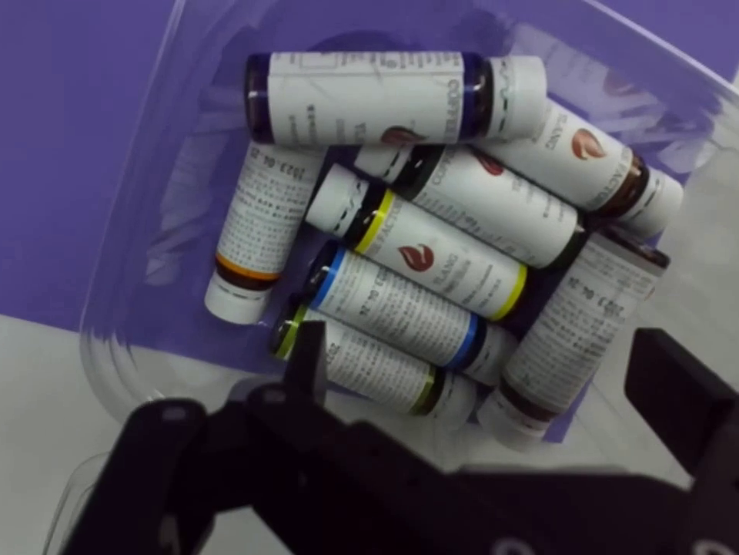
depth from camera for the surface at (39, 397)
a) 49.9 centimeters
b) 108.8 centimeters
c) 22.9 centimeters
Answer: c
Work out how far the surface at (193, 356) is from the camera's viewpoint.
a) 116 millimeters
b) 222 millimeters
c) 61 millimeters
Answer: b
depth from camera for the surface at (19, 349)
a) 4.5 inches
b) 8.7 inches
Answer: b
